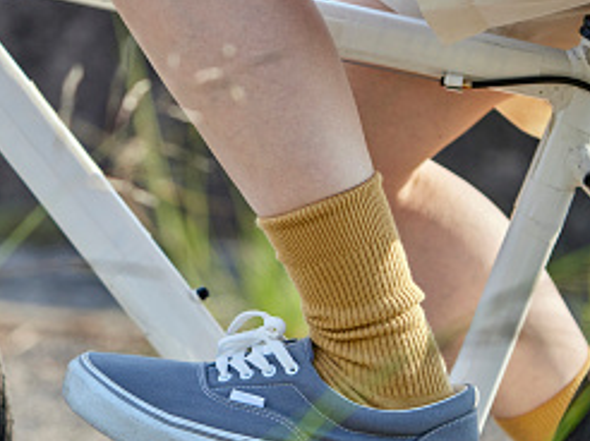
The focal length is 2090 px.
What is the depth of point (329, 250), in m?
1.260
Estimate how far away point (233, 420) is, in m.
1.281
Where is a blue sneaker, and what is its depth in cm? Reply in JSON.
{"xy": [281, 427], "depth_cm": 128.0}
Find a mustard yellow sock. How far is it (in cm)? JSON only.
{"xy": [360, 300], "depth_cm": 126.7}
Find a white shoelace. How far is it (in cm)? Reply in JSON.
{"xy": [253, 348], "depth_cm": 130.3}
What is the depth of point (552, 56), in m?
1.318
